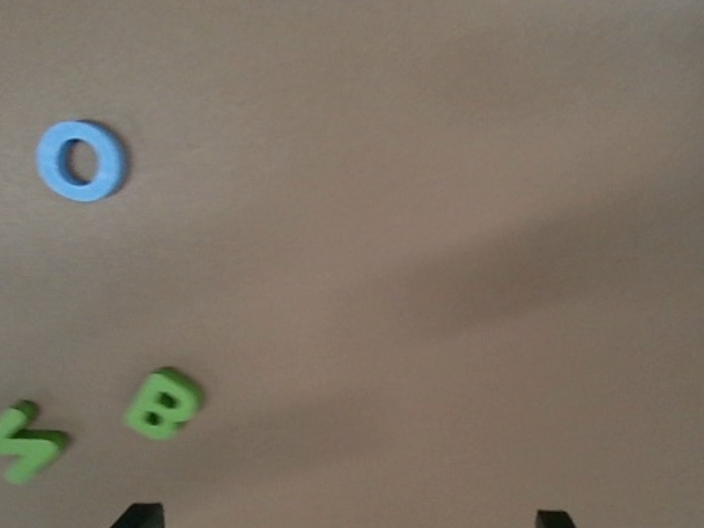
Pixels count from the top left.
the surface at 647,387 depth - 28.4 centimetres
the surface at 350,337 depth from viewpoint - 28.8 centimetres
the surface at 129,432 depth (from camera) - 30.4 centimetres
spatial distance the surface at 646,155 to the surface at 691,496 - 17.1 centimetres
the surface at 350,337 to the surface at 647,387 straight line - 14.2 centimetres
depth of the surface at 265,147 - 27.1 centimetres
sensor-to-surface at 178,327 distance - 29.1 centimetres
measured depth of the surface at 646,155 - 26.2 centimetres
